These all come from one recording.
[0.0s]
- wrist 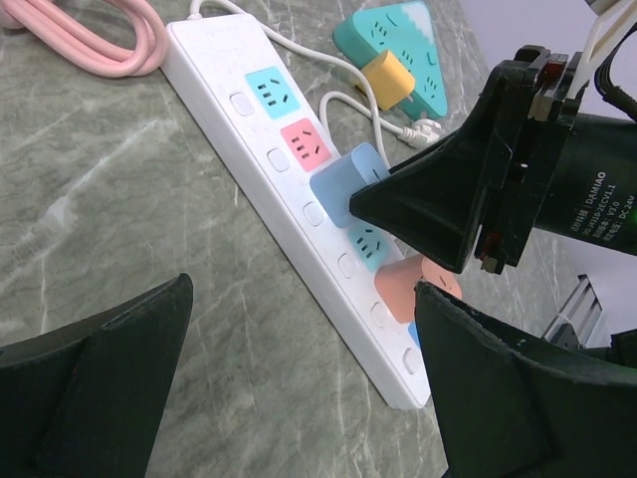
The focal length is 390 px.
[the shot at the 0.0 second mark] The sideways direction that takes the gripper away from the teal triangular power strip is left.
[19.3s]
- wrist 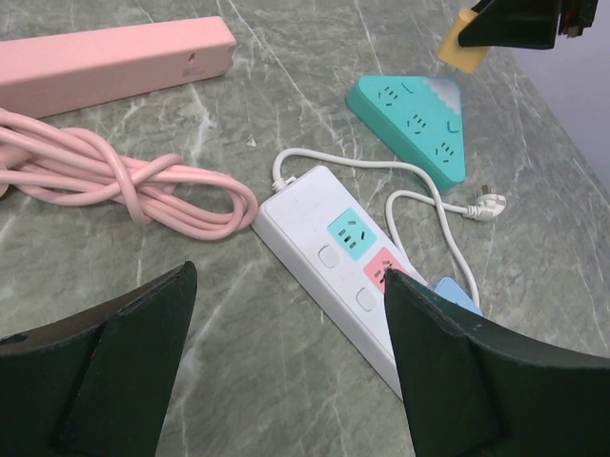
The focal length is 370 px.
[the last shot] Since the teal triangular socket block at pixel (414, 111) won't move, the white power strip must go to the right in the image to meet it.
